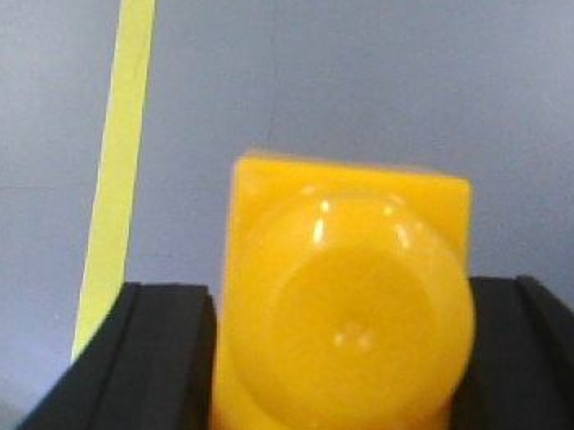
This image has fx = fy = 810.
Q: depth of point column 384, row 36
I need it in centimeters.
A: Approximately 128.7 cm.
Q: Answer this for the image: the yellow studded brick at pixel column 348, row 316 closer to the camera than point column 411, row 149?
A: Yes.
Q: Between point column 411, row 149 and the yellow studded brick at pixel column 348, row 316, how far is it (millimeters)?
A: Roughly 1158 mm.
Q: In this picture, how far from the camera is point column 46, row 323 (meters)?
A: That's 1.132 m.
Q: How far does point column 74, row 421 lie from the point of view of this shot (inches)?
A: 3.4 in from the camera.
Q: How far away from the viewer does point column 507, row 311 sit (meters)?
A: Roughly 0.110 m from the viewpoint.
